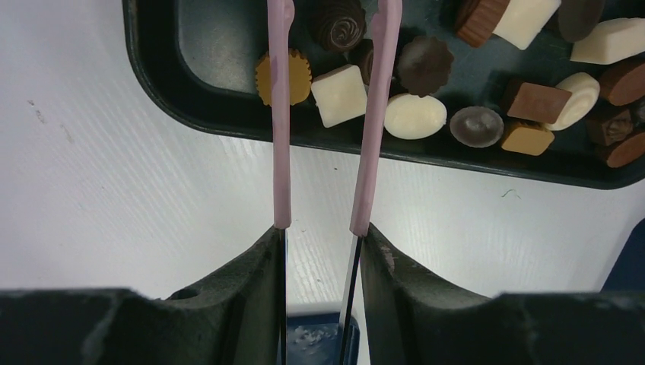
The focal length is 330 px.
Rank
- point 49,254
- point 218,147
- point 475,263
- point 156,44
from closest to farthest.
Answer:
1. point 156,44
2. point 218,147
3. point 49,254
4. point 475,263

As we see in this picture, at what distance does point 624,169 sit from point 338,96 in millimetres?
219

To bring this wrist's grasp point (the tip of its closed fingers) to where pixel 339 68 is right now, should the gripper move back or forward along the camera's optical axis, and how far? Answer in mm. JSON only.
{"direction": "forward", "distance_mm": 24}

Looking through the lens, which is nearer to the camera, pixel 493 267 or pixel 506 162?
pixel 506 162

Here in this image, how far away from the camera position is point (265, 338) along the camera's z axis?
3.42 inches

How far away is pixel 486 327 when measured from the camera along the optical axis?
36 millimetres

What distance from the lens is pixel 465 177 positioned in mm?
240

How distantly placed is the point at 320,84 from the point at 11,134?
0.171 meters

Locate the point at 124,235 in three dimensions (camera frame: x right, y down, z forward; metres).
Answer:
(-0.141, 0.036, 0.227)

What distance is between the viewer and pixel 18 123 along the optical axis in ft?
0.578

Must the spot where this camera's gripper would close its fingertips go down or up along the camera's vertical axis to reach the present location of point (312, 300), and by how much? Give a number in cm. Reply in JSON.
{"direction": "down", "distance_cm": 8.6}

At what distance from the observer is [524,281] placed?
1.064 feet

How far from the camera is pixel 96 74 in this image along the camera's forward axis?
0.169m

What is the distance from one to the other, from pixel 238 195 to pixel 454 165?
141mm

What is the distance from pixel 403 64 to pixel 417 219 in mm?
129

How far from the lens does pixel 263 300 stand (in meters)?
0.084

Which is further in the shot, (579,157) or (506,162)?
(579,157)

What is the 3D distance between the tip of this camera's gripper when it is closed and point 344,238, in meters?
0.112

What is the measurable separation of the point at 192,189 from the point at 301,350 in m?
0.211

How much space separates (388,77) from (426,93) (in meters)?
0.078

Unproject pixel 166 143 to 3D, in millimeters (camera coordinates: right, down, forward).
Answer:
(-95, -24, 194)

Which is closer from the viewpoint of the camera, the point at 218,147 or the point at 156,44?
the point at 156,44

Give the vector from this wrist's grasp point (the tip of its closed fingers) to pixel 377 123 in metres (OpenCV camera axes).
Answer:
(0.019, -0.039, -0.037)

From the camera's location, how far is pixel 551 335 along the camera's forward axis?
0.031m

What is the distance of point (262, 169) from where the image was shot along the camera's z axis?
0.699 ft

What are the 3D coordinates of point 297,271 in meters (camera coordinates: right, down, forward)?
(-0.025, 0.073, 0.271)

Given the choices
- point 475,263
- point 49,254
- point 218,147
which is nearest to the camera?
point 218,147
